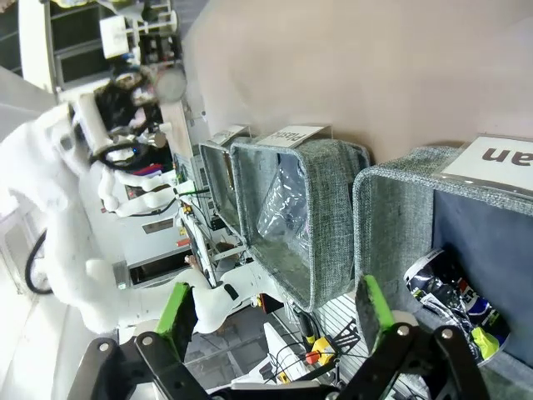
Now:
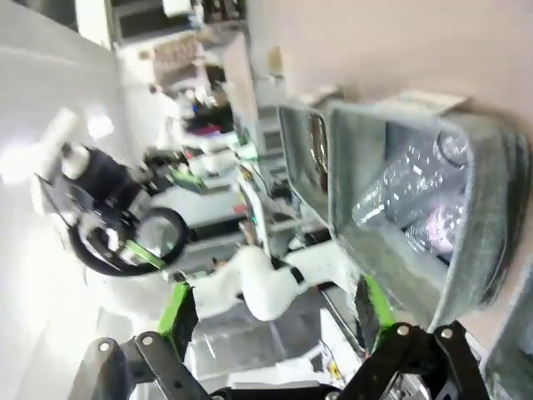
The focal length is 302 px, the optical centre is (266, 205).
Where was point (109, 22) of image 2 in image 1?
[51, 65]
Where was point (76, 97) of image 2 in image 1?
hidden
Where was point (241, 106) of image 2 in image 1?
[177, 145]
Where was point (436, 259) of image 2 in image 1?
hidden
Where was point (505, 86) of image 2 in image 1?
[349, 113]
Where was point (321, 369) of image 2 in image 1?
[272, 379]
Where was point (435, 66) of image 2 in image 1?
[304, 104]
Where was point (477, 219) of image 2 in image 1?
[323, 213]
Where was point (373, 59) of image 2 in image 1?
[265, 102]
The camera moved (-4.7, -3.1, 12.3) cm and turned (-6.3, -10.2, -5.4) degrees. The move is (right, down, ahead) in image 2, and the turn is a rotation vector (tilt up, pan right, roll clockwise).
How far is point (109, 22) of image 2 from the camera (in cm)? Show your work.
In image 1: (51, 65)
Lens distortion: too large to triangulate
Depth ≈ 414.6 cm
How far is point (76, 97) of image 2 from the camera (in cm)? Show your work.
In image 1: hidden, so can't triangulate
Depth ≈ 296.9 cm
